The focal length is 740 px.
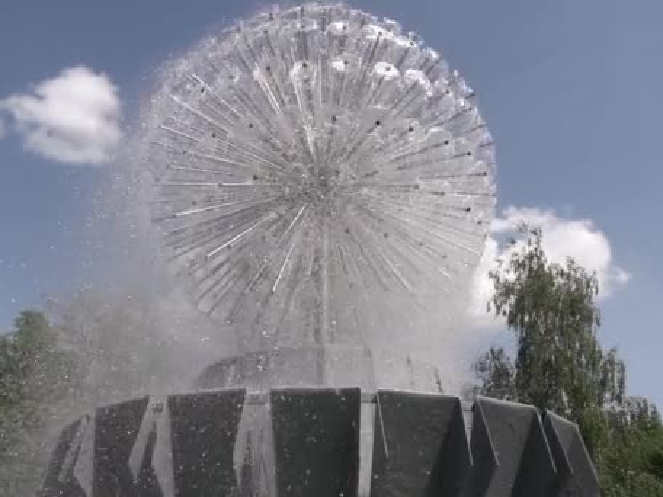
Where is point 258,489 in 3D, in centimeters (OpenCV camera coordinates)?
(-67, 218, 676)

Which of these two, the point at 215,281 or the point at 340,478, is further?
the point at 215,281

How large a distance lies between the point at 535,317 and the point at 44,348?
630 inches

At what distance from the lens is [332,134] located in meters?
11.2

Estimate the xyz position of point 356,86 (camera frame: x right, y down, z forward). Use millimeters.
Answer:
(393, -2509, 11527)

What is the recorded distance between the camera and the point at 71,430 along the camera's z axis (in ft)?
28.1

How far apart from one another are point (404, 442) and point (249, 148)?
5.88 m

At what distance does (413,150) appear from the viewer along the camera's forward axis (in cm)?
1154

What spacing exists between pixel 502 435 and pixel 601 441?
15.8 metres

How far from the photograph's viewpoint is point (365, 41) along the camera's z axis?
39.2 feet

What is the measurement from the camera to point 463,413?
23.1ft

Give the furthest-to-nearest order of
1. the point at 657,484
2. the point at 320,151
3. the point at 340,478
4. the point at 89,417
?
the point at 657,484 > the point at 320,151 > the point at 89,417 > the point at 340,478

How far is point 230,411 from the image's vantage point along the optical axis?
6.88 meters

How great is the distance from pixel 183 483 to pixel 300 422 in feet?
3.93

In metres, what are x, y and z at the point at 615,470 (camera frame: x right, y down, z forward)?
(8.45, 6.59, 22.21)

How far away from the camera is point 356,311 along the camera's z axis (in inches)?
465

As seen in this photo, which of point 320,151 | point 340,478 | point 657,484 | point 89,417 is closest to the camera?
point 340,478

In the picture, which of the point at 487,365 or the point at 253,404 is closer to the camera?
the point at 253,404

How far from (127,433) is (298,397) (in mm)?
1809

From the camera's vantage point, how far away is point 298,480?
664 cm

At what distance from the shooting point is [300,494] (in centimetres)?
661

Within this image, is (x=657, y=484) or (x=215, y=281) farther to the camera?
(x=657, y=484)

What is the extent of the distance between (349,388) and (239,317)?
498cm
